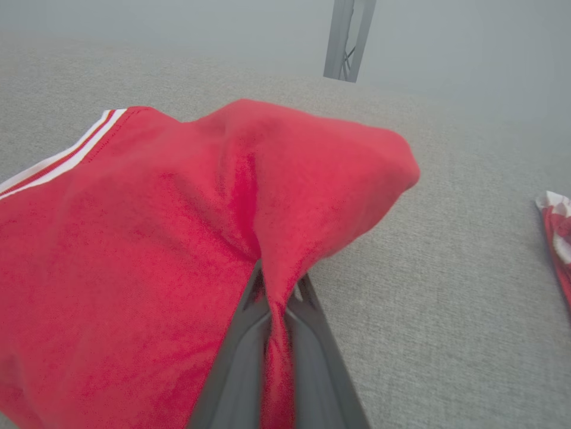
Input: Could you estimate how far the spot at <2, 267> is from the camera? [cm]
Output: Estimated at 13.8 cm.
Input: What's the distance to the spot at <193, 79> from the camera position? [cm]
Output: Depth: 32.8 cm.
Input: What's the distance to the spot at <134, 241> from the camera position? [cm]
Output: It's about 13.8 cm away.
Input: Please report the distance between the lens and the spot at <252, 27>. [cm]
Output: Approximately 62.1 cm.
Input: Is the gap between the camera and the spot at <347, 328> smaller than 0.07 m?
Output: no
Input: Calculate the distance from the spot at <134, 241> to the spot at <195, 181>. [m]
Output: Just about 0.043 m.
